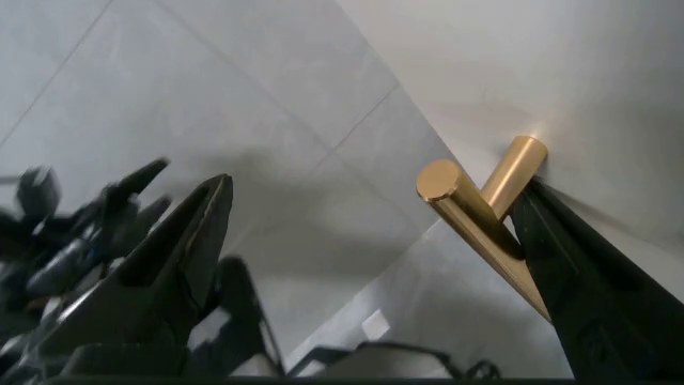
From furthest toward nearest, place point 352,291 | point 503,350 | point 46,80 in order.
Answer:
point 352,291
point 503,350
point 46,80

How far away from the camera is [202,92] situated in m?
0.536

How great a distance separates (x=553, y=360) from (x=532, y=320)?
0.243 feet

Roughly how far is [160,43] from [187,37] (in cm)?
3.6

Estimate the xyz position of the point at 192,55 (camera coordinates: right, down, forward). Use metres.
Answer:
(-0.210, -0.195, 0.502)

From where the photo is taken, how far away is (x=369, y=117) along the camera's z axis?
2.099 ft

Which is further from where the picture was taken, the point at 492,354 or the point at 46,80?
the point at 492,354

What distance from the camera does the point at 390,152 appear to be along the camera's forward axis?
70.2 cm

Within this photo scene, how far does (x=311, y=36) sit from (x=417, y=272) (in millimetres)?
610

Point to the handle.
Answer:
[477, 209]

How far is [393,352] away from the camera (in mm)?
727

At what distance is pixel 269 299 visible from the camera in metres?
0.867

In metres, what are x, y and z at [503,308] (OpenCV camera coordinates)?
(0.334, 0.239, 0.709)

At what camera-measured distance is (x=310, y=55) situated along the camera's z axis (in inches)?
21.43

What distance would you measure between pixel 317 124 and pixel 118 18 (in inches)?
12.51

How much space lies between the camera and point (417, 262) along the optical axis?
896 millimetres

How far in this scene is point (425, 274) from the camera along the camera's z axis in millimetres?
863
